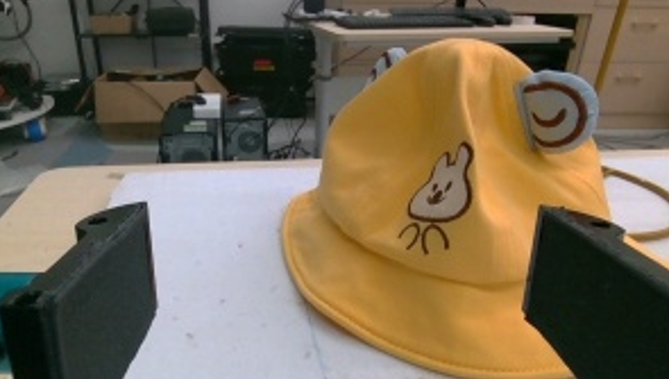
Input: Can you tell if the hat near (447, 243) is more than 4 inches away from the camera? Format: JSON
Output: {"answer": true}
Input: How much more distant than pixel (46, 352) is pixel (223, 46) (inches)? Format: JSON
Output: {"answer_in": 103.7}
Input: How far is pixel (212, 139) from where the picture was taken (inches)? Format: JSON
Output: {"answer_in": 58.0}
